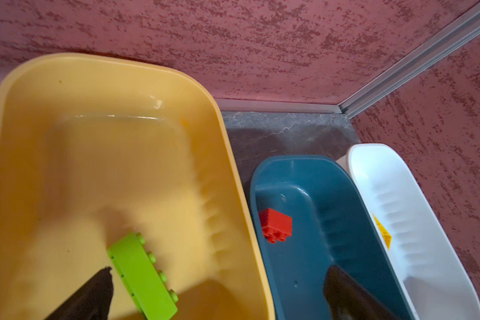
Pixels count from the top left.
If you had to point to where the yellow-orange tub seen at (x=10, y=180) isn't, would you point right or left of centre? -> Right
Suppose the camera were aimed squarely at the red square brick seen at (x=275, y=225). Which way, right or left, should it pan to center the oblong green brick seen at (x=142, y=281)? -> Left
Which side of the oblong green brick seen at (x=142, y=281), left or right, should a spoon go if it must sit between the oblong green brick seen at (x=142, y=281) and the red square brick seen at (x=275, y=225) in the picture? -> Right
